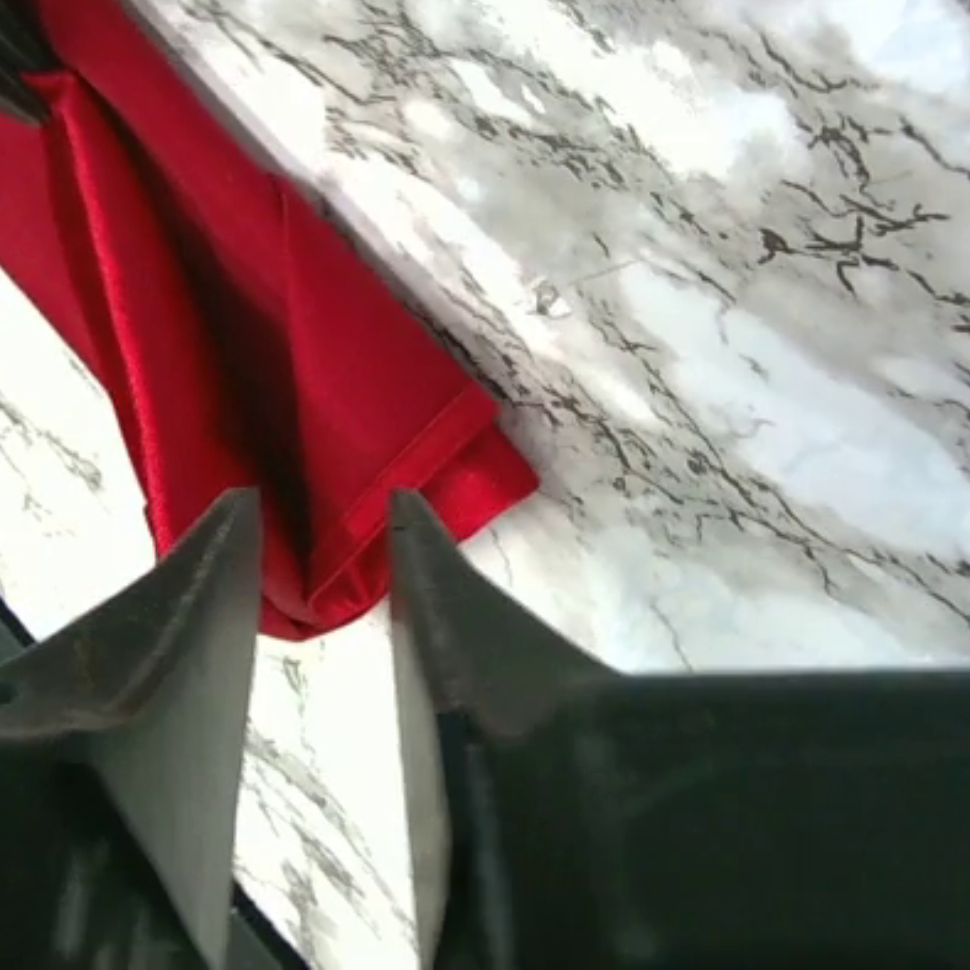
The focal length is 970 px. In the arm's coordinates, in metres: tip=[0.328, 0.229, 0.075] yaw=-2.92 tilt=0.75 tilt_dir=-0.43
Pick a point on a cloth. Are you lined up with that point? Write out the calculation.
Cloth: pixel (259, 360)
Where the gripper would land if it went straight down: (515, 374)
Gap right in the image ≈ -0.060 m
Gap up in the image ≈ -0.009 m
Image right, in the arm's axes = (cos(yaw), sin(yaw)) = (cos(-2.92), sin(-2.92)) = (-0.976, -0.220)
Image up, in the arm's axes = (-sin(yaw), cos(yaw)) = (0.220, -0.976)
Move = gap right × image right + gap up × image up = -0.060 × (-0.976, -0.220) + (-0.009) × (0.220, -0.976) = (0.057, 0.022) m
Goal = tip + move = (0.328, 0.229) + (0.057, 0.022) = (0.385, 0.251) m
Length of the move = √(0.057² + 0.022²) = 0.061 m
Lined up (within 0.02 m)? 0.061 ≥ 0.02, so no
